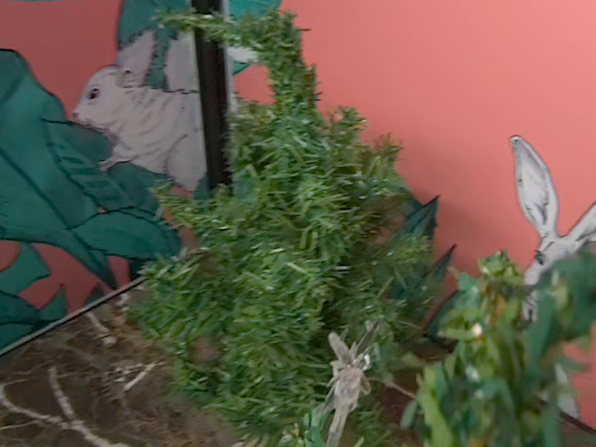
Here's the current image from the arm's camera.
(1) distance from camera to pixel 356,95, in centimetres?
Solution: About 65.2 cm.
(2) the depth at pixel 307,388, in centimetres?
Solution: About 39.0 cm.
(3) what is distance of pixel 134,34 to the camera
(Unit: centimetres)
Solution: About 72.0 cm.
